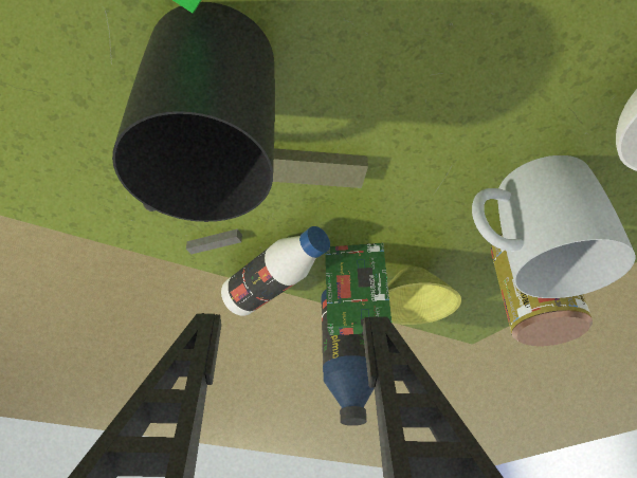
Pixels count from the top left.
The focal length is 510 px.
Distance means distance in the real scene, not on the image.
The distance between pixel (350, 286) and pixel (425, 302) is 5 inches.
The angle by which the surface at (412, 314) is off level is 54 degrees.
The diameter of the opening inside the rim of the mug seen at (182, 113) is 4 inches.
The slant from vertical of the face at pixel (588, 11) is 90 degrees.
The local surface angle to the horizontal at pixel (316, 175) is 0 degrees.
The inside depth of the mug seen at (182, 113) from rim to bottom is 4 inches.
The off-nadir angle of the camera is 54 degrees.
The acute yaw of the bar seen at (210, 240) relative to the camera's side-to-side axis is 20 degrees.
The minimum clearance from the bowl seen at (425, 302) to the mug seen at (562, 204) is 4 inches.
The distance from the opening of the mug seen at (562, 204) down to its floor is 4 inches.
